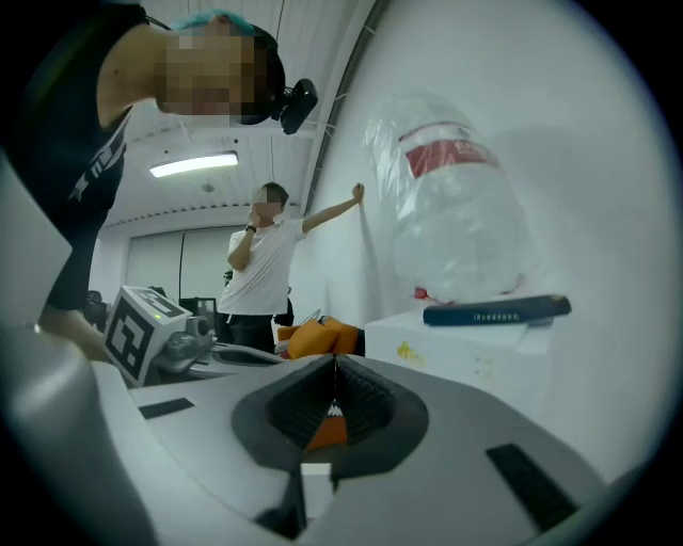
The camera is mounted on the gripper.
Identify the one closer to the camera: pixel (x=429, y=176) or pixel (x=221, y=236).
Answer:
pixel (x=429, y=176)
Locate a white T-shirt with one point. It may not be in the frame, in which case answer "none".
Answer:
(x=263, y=267)
